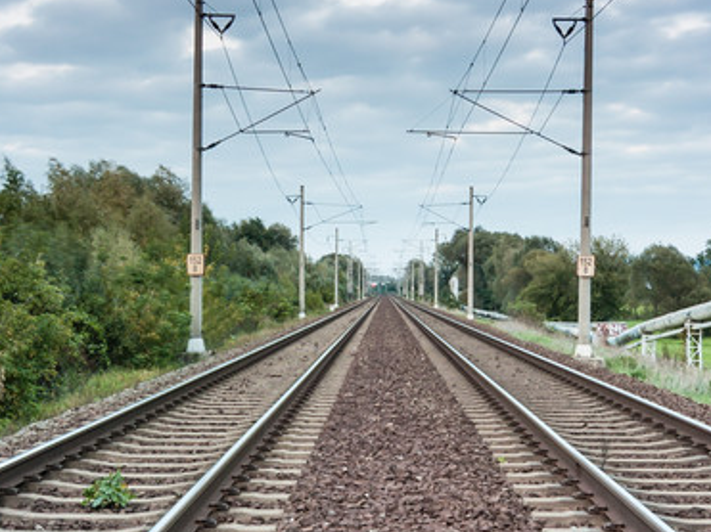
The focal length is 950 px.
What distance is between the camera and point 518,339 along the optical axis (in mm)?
29234

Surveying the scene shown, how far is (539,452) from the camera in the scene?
864 centimetres

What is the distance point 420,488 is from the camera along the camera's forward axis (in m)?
7.29

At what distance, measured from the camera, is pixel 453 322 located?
4478 cm

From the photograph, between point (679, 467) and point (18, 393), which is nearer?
point (679, 467)

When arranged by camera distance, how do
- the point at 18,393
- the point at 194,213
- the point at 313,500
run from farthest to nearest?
the point at 194,213 > the point at 18,393 > the point at 313,500

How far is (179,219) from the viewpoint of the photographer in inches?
2387

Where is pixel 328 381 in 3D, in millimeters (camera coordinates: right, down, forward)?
(-432, 1927, 15821)

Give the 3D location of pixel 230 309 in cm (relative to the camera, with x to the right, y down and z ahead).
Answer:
(-439, 154, 3391)

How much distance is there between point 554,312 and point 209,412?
62132 mm

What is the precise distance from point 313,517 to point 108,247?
2378 cm

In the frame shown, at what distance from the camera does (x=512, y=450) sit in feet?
29.3

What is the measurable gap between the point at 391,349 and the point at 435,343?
2424mm

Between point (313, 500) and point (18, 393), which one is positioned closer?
point (313, 500)

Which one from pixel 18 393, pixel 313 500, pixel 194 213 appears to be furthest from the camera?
pixel 194 213

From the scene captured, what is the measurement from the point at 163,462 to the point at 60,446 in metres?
0.90

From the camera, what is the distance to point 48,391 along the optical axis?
668 inches

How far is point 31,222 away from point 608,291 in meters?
52.8

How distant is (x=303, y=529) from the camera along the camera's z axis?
6.08 meters

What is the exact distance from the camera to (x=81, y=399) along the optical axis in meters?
14.7

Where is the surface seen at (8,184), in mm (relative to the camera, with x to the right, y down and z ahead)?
(-12918, -3027, 35739)

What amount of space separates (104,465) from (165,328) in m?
16.3
